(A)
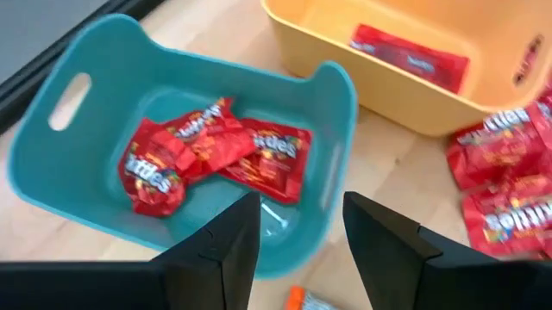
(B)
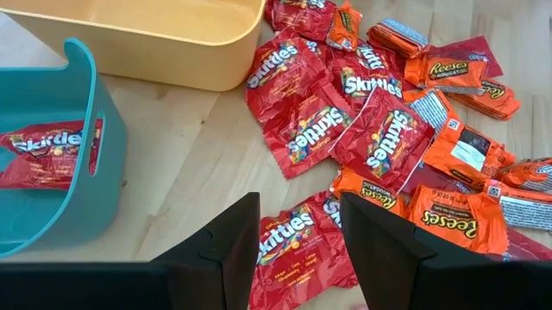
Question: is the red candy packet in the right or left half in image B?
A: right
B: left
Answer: B

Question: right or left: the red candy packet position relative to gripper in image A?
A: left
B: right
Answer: B

